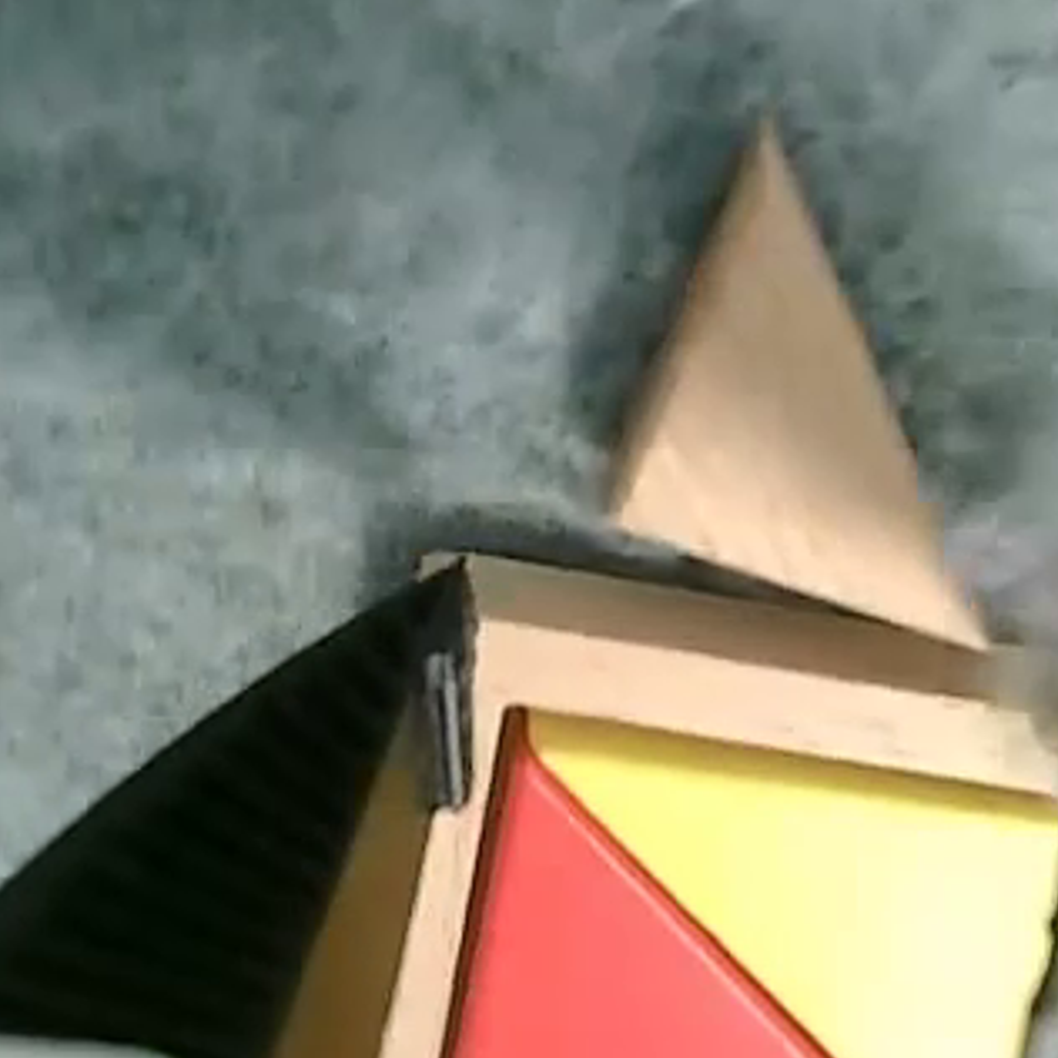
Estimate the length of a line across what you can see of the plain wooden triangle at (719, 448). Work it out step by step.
Actual span ≈ 2.5 cm
Endpoints: (612, 494), (877, 382)
Span in pixels = √((877 - 612)² + (494 - 382)²) = 288 px
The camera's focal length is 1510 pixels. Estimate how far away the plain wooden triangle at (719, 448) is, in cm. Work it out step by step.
Depth = focal length × actual span / span in pixels = 1510 × 2.5 / 288 = 13.1 cm
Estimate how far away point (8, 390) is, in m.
0.136
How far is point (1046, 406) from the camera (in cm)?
13.3
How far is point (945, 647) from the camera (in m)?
0.144
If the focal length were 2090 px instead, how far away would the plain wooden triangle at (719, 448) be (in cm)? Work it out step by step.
Depth = focal length × actual span / span in pixels = 2090 × 2.5 / 288 = 18.1 cm
